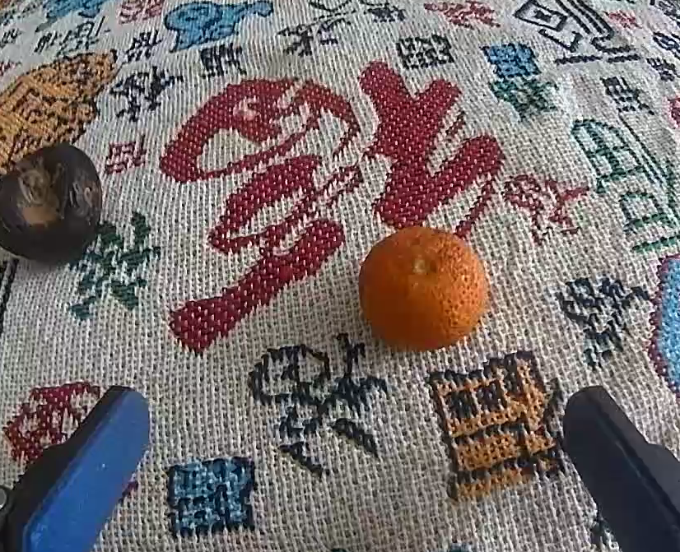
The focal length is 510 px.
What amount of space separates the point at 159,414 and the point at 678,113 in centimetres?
22.6

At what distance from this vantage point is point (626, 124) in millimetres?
172

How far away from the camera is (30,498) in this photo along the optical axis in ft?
0.218

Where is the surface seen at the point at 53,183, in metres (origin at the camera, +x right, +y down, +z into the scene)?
(-0.095, -0.029, 0.146)

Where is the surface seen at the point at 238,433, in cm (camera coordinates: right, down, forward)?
(-2.6, 4.1, 12.5)

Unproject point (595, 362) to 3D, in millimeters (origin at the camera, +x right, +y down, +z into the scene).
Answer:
(70, 24, 125)

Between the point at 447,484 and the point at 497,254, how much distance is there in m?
0.068

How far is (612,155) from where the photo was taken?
0.164 metres

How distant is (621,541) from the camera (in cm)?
7.4

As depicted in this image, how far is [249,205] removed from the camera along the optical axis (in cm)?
16.3

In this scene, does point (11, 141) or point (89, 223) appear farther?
point (11, 141)

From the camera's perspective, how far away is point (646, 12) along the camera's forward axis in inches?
8.54

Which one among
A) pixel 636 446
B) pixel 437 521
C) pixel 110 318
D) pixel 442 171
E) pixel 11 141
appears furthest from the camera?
pixel 11 141

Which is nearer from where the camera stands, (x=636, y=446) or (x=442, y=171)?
(x=636, y=446)

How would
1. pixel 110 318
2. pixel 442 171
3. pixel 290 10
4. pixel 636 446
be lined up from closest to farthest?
pixel 636 446, pixel 110 318, pixel 442 171, pixel 290 10

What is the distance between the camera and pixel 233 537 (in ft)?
0.358

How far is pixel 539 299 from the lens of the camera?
13.6 cm

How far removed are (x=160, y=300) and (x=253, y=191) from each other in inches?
1.91

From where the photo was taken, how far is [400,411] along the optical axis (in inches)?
4.88

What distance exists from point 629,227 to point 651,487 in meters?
0.102

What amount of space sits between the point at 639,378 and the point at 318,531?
0.092m

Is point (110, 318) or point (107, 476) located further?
point (110, 318)
